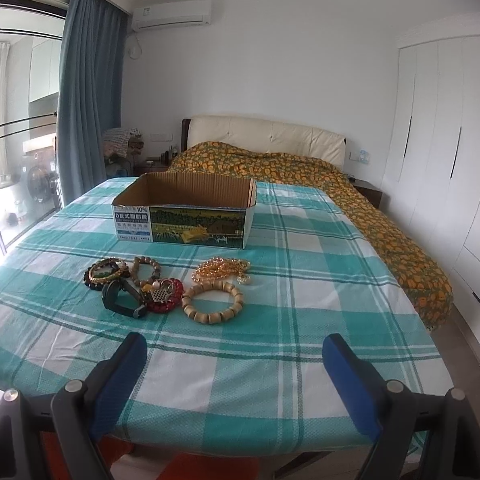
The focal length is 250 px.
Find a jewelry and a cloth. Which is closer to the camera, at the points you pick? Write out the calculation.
Jewelry: pixel (227, 314), depth ≈ 32.7 cm
Cloth: pixel (245, 385), depth ≈ 25.0 cm
Compare the depths: 25.0 < 32.7
Closer: cloth
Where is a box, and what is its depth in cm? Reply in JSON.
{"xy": [167, 207], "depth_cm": 44.4}
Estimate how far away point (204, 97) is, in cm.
220.6
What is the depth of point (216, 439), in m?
0.20
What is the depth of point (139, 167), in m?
2.45
